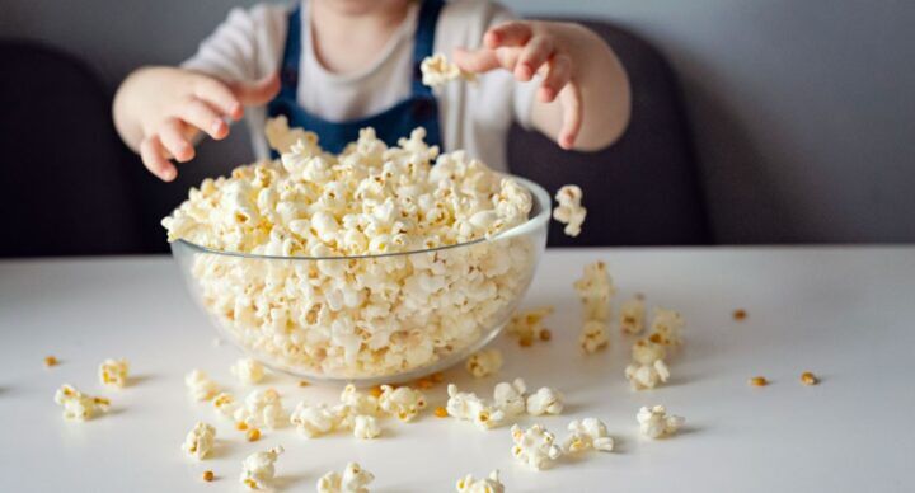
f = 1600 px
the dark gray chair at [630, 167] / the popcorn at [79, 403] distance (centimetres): 76.6
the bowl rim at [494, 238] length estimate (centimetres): 22.0
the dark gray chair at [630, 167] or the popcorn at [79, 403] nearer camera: popcorn
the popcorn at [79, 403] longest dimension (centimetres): 3.1
